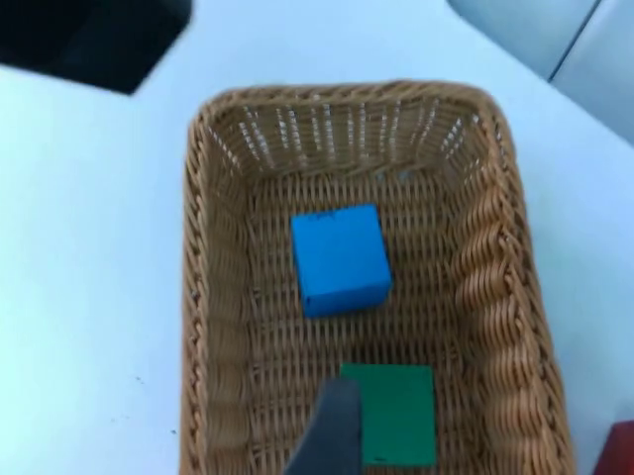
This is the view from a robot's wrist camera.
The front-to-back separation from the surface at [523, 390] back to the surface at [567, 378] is 5.3 cm.
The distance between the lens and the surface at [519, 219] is 34.6 cm.
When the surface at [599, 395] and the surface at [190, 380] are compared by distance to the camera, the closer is the surface at [190, 380].
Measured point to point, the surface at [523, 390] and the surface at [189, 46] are 33.6 cm apart.
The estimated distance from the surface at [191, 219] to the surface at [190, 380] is 9.1 cm.
